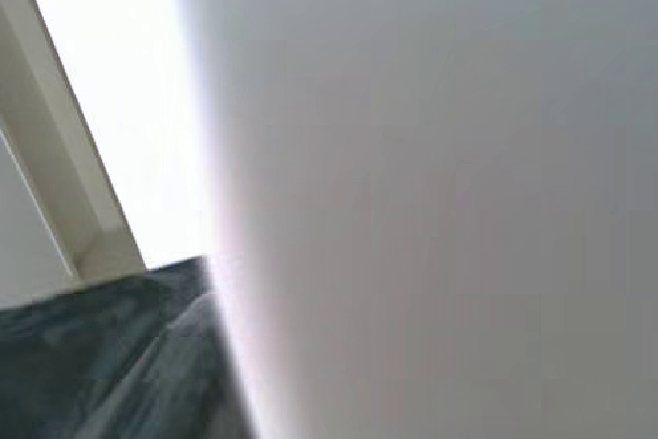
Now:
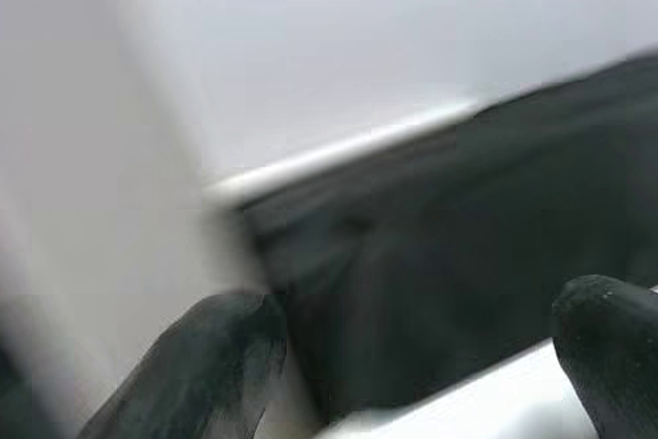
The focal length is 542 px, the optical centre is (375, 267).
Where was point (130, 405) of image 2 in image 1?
on the gripper
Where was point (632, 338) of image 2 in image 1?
on the gripper
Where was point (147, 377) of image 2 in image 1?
on the gripper
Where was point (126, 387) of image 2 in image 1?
on the gripper
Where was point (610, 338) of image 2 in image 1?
on the gripper
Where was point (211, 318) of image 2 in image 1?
on the gripper
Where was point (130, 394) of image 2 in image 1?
on the gripper
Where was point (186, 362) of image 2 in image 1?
on the gripper
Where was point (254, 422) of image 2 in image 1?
on the gripper
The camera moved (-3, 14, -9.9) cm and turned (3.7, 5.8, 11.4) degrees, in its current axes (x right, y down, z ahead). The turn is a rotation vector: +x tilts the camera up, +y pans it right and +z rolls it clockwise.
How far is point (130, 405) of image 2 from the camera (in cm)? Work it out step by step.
Match in image 1: it moves with the camera, so can't triangulate
Depth ≈ 6.2 cm
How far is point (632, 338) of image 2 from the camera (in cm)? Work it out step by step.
Match in image 1: it moves with the camera, so can't triangulate
Depth ≈ 7.6 cm
